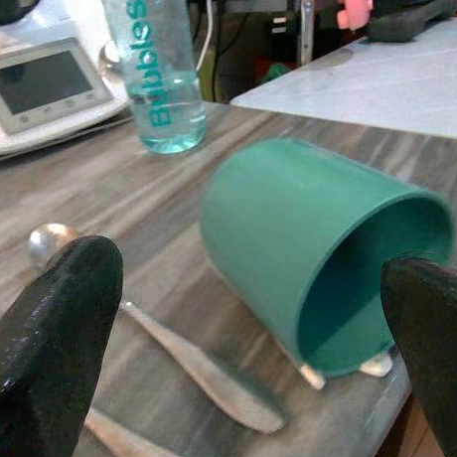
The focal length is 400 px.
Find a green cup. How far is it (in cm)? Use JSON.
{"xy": [302, 223], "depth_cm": 13.9}
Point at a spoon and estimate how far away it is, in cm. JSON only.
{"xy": [239, 396], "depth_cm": 16.6}
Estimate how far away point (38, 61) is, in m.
0.433
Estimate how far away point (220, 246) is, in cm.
18.1
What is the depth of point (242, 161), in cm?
18.2
